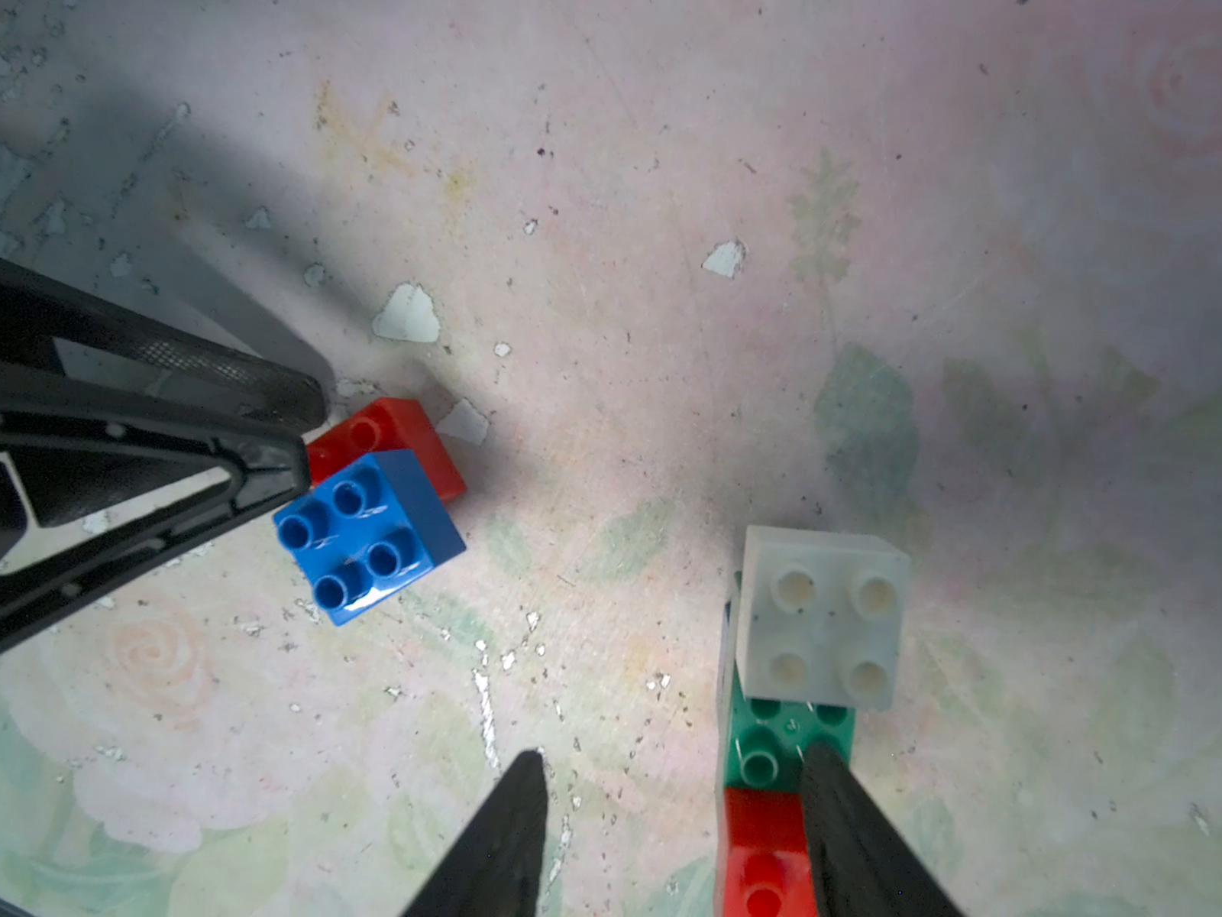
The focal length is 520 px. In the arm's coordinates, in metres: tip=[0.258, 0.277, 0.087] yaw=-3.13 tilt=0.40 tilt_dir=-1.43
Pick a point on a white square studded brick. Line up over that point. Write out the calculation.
White square studded brick: pixel (820, 609)
Spot straight below the gripper: (677, 620)
Gap right in the image ≈ 0.031 m
Gap up in the image ≈ 0.024 m
Image right, in the arm's axes = (cos(yaw), sin(yaw)) = (cos(-3.13), sin(-3.13)) = (-1.000, -0.012)
Image up, in the arm's axes = (-sin(yaw), cos(yaw)) = (0.012, -1.000)
Move = gap right × image right + gap up × image up = 0.031 × (-1.000, -0.012) + 0.024 × (0.012, -1.000) = (-0.031, -0.024) m
Target = tip + move = (0.258, 0.277) + (-0.031, -0.024) = (0.227, 0.253) m
Distance to move = √((-0.031)² + (-0.024)²) = 0.039 m
Lined up to begin with (within 0.02 m)? 0.039 ≥ 0.02, so no
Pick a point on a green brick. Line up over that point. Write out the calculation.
Green brick: pixel (774, 730)
Spot straight below the gripper: (677, 620)
Gap right in the image ≈ 0.026 m
Gap up in the image ≈ -0.012 m
Image right, in the arm's axes = (cos(yaw), sin(yaw)) = (cos(-3.13), sin(-3.13)) = (-1.000, -0.012)
Image up, in the arm's axes = (-sin(yaw), cos(yaw)) = (0.012, -1.000)
Move = gap right × image right + gap up × image up = 0.026 × (-1.000, -0.012) + (-0.012) × (0.012, -1.000) = (-0.026, 0.012) m
Target = tip + move = (0.258, 0.277) + (-0.026, 0.012) = (0.232, 0.289) m
Distance to move = √((-0.026)² + 0.012²) = 0.029 m
Lined up to begin with (within 0.02 m)? 0.029 ≥ 0.02, so no
